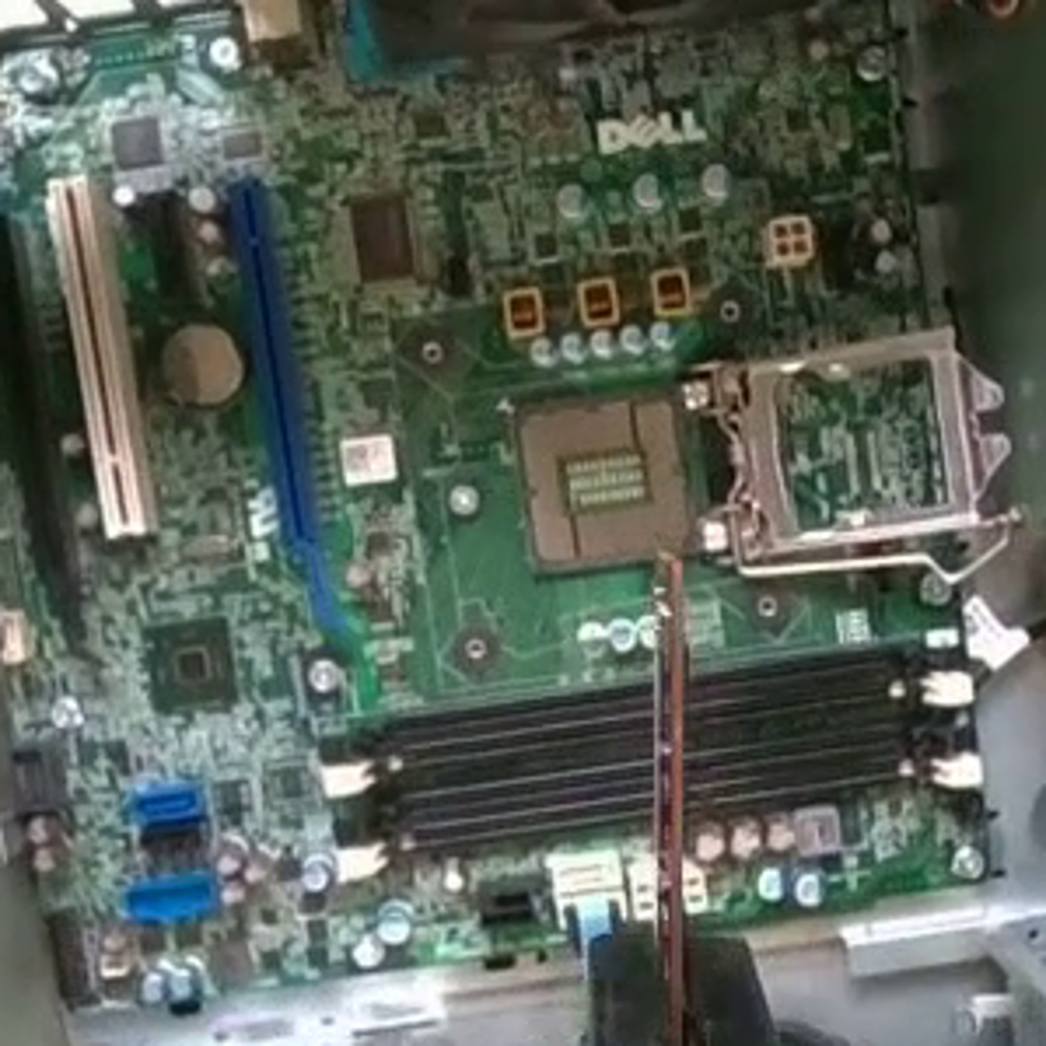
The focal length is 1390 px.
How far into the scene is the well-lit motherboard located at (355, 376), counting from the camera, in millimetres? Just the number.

347

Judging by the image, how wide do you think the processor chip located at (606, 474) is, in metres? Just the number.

0.040

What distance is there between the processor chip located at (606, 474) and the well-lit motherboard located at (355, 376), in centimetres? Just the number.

6.8

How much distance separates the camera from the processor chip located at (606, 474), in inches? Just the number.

13.7

